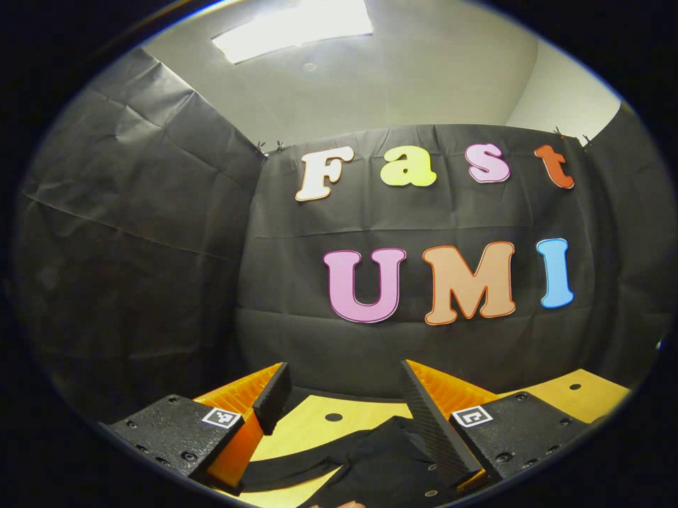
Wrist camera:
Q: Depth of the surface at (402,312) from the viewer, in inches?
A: 26.8 in
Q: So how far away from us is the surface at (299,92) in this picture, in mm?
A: 1575 mm
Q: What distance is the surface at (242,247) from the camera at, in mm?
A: 995 mm
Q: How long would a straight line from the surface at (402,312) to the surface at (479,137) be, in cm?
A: 91.4 cm
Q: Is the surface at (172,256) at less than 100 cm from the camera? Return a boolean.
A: true
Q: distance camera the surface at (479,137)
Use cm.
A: 72.1 cm
